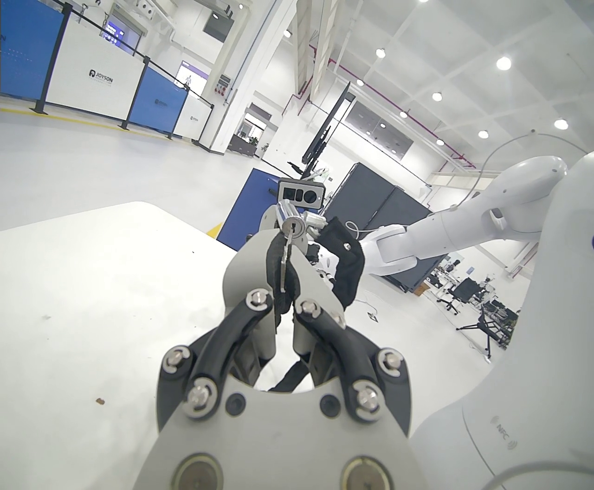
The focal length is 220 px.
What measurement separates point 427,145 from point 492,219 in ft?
28.83

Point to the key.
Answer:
(286, 248)

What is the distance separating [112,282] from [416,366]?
3.01 m

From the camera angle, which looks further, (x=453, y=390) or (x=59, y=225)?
(x=453, y=390)

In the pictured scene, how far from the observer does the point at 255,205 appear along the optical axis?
122.0cm

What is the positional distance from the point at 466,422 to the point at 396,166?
827.8 centimetres

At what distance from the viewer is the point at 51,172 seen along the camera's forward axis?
1535 millimetres

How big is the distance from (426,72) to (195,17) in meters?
6.13

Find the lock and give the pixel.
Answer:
(292, 222)

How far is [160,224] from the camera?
61.7 cm

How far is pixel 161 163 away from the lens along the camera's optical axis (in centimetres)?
316.2

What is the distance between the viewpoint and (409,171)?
7.23 m

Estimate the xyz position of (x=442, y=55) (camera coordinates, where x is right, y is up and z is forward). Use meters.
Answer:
(3.575, 4.359, 4.598)

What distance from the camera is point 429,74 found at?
17.364 feet

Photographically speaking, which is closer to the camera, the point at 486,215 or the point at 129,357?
the point at 129,357

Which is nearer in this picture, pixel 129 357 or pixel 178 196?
pixel 129 357

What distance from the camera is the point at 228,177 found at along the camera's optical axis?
4.81 metres

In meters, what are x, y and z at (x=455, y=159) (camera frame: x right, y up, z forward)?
(5.556, 2.886, 6.934)

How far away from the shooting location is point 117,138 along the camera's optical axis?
296.7cm
